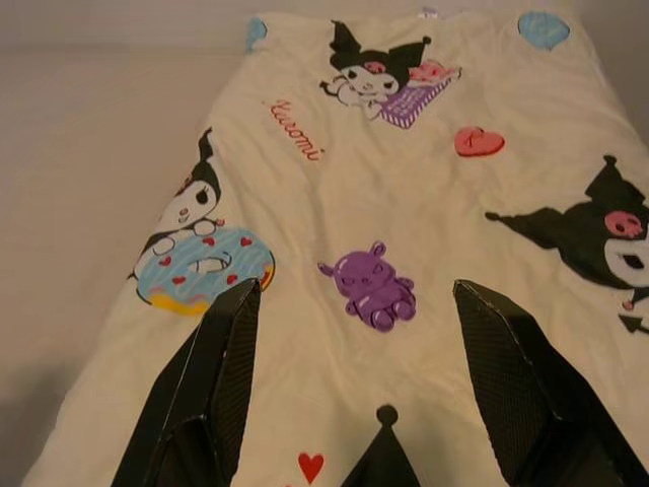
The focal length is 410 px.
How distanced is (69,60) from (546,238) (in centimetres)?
99.7

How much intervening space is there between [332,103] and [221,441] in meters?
0.666

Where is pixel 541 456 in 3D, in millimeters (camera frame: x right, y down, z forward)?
(37, 38, 73)

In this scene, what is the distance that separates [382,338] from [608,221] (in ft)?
1.018

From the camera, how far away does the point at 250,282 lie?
4.37 inches

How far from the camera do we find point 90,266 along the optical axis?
0.524 m

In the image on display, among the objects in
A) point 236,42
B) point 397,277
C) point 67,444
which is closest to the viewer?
point 67,444

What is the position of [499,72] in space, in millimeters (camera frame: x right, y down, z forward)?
(291, -279, 702)

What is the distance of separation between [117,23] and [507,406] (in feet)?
3.507

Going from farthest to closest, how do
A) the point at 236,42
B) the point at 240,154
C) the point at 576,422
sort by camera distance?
the point at 236,42, the point at 240,154, the point at 576,422

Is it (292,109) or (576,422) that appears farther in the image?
(292,109)

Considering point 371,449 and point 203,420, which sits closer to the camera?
point 203,420

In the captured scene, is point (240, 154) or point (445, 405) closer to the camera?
point (445, 405)

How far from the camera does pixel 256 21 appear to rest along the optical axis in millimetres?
834

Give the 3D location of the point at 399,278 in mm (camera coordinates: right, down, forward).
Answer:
(84, 45, 480)

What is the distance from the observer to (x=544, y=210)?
52.2cm

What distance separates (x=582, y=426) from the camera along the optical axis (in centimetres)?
6.6

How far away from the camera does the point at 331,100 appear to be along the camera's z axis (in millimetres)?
692

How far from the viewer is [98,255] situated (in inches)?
21.10

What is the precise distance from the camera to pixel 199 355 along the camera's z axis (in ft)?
0.254

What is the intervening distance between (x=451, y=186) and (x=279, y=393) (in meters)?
0.349

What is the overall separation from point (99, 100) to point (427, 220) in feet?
2.204

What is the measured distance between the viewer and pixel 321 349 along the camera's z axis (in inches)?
16.39
